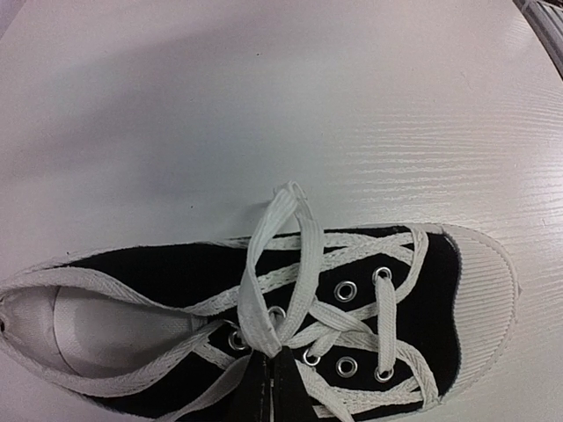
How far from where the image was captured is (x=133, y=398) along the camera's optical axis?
98mm

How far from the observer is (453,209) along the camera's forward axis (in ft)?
0.528

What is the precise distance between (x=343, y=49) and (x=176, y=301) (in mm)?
203

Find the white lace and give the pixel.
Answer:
(274, 265)

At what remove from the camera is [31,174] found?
0.622 feet

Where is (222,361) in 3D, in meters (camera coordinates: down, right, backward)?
(0.057, -0.019, -0.098)

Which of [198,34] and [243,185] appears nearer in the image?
[243,185]

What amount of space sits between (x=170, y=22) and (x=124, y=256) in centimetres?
22.3

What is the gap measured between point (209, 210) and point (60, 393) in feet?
0.550

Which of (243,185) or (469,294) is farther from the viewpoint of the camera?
(243,185)

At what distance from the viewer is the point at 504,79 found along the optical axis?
0.189 metres

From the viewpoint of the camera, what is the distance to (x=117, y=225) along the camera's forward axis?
17.2 centimetres

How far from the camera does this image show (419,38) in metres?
0.203

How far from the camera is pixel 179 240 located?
166mm

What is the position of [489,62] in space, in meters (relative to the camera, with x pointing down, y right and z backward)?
(-0.125, 0.189, -0.195)

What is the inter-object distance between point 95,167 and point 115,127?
0.109 ft

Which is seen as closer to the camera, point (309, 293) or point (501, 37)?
point (309, 293)

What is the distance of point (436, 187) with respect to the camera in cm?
16.6
